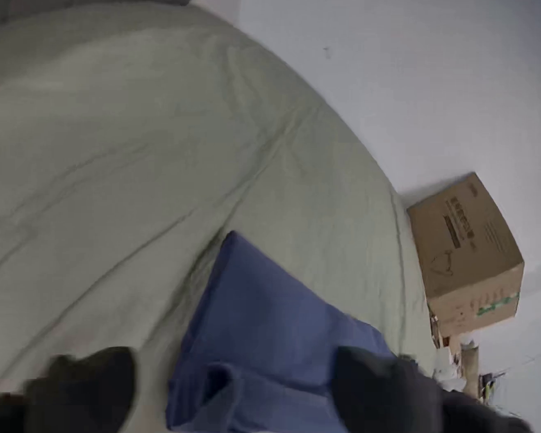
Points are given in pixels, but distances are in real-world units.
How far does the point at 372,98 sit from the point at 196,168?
997 mm

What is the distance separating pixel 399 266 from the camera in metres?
0.616

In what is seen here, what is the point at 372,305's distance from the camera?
37.7 cm

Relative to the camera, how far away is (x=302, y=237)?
0.304m

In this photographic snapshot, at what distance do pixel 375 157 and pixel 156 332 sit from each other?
1217mm

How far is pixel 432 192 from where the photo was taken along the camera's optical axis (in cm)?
115.7

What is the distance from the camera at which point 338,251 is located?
1.178 feet

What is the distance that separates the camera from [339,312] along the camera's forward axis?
0.269 m

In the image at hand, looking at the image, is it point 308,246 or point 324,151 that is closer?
point 308,246

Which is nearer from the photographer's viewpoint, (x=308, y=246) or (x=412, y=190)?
(x=308, y=246)

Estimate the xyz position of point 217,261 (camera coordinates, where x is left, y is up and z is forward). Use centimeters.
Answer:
(4.3, -3.7, 18.5)

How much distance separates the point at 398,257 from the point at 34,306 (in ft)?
2.525

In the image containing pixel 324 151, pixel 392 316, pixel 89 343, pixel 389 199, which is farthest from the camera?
pixel 389 199

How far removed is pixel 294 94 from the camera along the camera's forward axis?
634mm

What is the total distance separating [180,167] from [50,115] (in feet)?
0.462

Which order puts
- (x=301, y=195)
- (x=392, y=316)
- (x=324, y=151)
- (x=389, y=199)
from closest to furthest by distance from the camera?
(x=301, y=195) < (x=392, y=316) < (x=324, y=151) < (x=389, y=199)

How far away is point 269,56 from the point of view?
0.749 metres

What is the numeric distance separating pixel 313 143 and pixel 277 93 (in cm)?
16.1

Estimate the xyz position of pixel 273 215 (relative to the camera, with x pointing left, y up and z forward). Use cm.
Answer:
(-0.3, 0.1, 28.0)

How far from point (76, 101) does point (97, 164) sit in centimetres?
9.1

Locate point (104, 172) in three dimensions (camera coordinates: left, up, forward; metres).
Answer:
(0.129, 0.040, 0.152)

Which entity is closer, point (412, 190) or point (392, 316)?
point (392, 316)

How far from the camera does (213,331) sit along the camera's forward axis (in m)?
0.144
